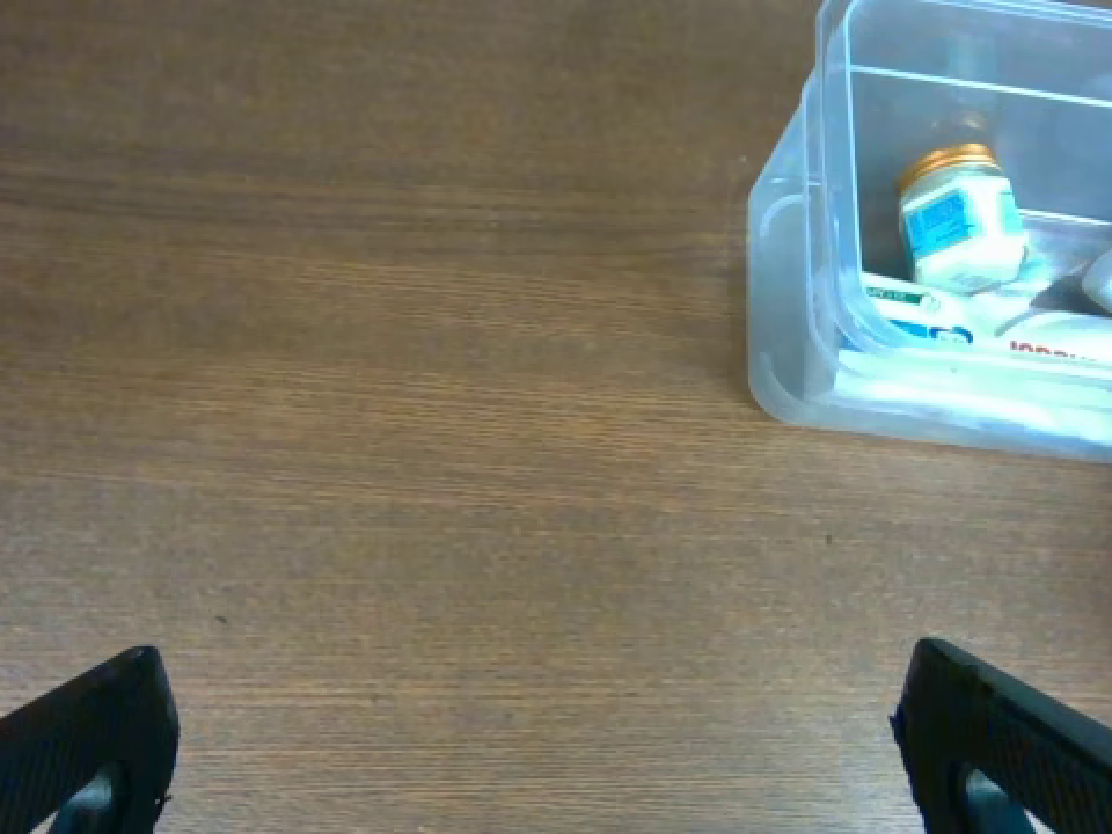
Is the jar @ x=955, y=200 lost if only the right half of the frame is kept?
no
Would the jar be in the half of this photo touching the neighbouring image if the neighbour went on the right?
yes
